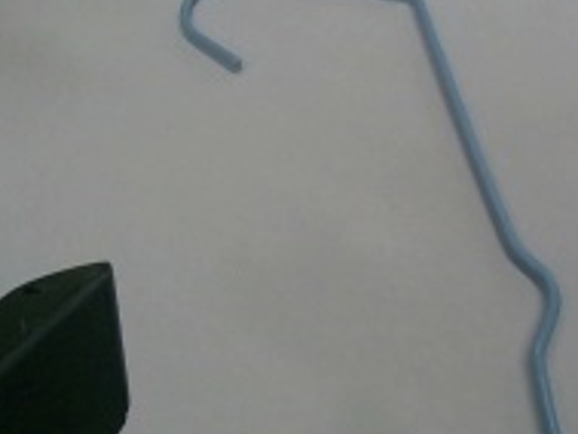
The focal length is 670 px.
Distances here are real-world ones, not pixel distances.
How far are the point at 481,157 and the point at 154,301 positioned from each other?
0.401 ft

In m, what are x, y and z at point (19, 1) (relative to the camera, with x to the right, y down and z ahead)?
(-0.120, -0.098, 0.328)

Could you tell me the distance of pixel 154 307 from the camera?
0.227 m

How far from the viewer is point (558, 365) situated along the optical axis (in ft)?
0.612

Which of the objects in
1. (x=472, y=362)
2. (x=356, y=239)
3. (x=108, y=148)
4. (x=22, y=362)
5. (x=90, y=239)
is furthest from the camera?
(x=108, y=148)

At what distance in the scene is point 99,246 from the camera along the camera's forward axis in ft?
0.804

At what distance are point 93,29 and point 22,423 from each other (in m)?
0.264

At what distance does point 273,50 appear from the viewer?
0.280 m

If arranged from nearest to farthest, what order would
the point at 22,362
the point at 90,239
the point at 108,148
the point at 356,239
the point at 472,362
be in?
the point at 22,362 < the point at 472,362 < the point at 356,239 < the point at 90,239 < the point at 108,148

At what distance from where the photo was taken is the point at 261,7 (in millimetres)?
295

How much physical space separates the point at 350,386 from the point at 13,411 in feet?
0.455

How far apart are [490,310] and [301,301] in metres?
0.061

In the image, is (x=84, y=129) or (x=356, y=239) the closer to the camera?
(x=356, y=239)

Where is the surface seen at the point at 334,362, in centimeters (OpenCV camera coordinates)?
(1.5, 4.5, 20.3)

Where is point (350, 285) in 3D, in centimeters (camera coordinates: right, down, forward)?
(2.1, 2.3, 21.6)

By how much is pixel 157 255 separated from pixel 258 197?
40mm

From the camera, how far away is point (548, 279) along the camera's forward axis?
0.653 ft

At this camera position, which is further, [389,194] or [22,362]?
[389,194]

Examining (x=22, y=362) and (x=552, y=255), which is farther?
(x=552, y=255)

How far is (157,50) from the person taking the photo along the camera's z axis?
293 millimetres

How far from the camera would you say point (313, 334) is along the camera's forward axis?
0.210 metres

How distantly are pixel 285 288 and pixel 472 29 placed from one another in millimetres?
132

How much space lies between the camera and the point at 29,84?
297 millimetres
